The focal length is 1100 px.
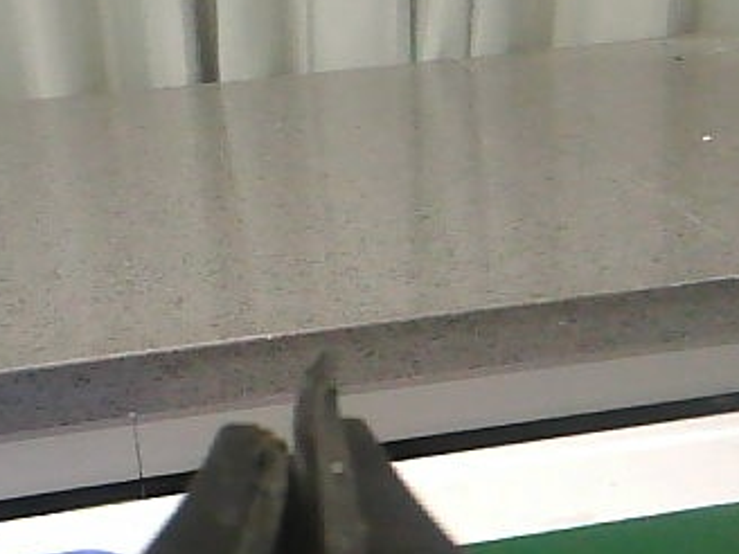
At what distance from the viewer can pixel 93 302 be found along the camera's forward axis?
66.4cm

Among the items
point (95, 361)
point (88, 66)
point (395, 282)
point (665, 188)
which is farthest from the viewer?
point (88, 66)

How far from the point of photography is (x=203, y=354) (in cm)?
61.0

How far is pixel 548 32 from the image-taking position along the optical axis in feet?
4.134

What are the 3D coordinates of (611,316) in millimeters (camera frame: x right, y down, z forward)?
(138, 22, 645)

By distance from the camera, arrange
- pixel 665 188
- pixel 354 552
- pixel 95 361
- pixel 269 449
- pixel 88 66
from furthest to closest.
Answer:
pixel 88 66, pixel 665 188, pixel 95 361, pixel 269 449, pixel 354 552

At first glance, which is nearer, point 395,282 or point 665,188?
point 395,282

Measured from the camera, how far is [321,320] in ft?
2.054

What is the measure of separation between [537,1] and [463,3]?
0.099 meters

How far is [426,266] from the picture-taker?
68.6 centimetres

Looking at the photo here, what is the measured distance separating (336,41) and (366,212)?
44.7 centimetres

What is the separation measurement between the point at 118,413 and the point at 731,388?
0.370 metres

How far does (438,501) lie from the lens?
0.623 metres

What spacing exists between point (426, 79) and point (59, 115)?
0.373 meters

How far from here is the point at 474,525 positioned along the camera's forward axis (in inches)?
23.65

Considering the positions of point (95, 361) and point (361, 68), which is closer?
point (95, 361)

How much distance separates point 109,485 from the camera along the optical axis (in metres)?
0.639

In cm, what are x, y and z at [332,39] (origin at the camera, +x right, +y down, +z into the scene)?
(-4.0, -25.5, 117.8)

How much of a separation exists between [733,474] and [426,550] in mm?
584

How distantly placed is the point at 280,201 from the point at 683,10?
663 mm

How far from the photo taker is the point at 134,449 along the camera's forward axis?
0.630 metres

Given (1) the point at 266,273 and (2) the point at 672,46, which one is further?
(2) the point at 672,46

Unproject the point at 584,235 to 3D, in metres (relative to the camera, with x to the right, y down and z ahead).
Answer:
(0.137, -0.027, 0.719)
